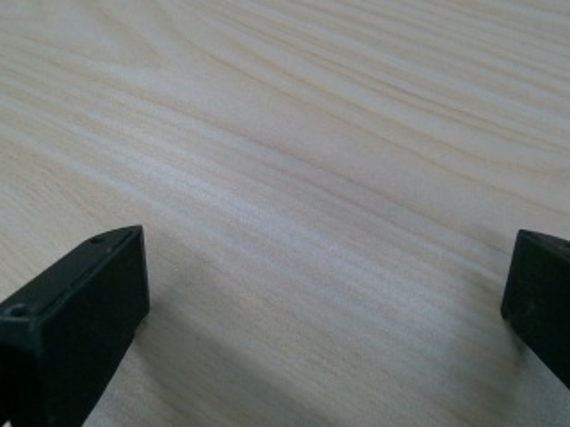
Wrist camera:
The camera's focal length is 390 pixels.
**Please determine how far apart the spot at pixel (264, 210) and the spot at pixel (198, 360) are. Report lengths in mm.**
It's about 48 millimeters.

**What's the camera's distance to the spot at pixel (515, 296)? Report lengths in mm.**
Approximately 86 millimeters.

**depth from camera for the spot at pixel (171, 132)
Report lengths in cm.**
The depth is 13.4 centimeters.

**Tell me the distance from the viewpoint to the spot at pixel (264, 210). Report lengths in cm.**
12.3 centimeters.

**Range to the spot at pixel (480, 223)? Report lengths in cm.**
That's 11.9 centimeters.

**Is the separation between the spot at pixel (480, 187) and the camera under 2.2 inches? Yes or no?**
No

